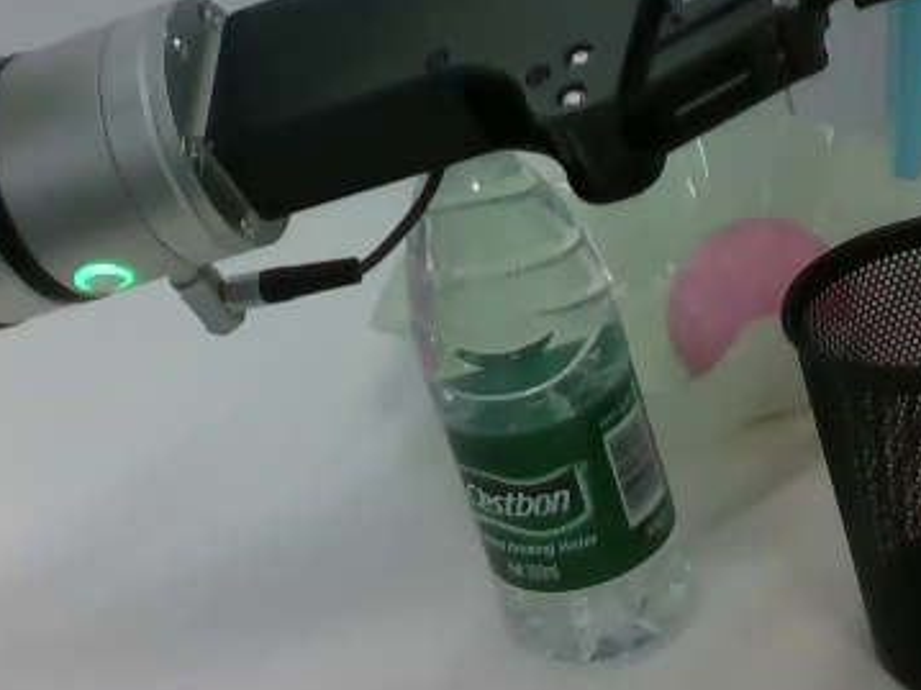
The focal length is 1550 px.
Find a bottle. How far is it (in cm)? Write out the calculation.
Position in the image: (516, 329)
Opposite edges: (449, 440), (634, 378)
Size in the image = sqrt((634 - 449)^2 + (440 - 378)^2) = 195 px
Actual size: about 5.6 cm
Depth = focal length * actual size / size in the image = 1550 * 5.6 / 195 = 44.5 cm
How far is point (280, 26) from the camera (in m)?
0.354
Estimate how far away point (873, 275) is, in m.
0.430
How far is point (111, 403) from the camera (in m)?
0.740
